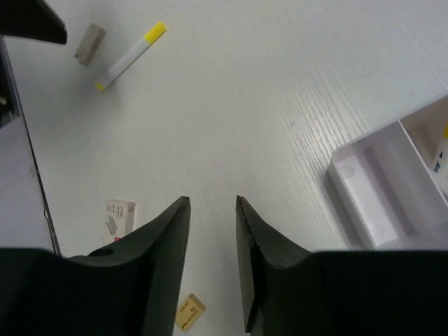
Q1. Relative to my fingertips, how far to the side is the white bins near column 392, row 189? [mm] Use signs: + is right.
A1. +165

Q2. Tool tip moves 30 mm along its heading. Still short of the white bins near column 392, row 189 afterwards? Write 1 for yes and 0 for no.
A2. 1

